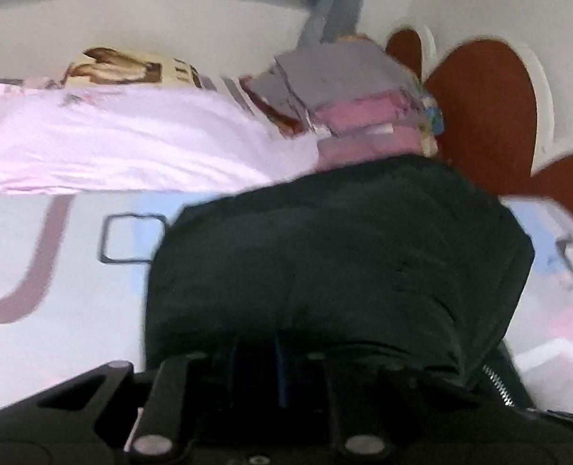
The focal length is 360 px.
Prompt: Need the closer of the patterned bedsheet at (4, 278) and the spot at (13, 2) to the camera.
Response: It's the patterned bedsheet at (4, 278).

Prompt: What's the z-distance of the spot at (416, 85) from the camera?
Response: 121.4 cm, roughly.

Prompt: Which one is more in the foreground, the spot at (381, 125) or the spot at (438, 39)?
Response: Should be the spot at (381, 125).

